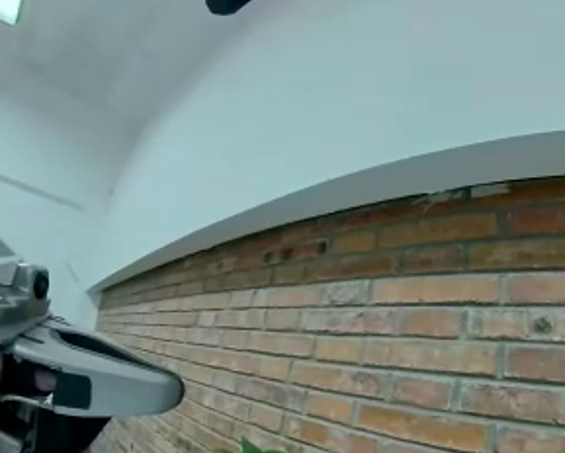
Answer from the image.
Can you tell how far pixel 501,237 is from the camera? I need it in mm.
about 424mm

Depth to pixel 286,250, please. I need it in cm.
about 82.3cm

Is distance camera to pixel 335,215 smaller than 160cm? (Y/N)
Y

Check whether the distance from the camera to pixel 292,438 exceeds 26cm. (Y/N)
Y

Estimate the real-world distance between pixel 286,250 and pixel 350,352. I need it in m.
about 0.364m

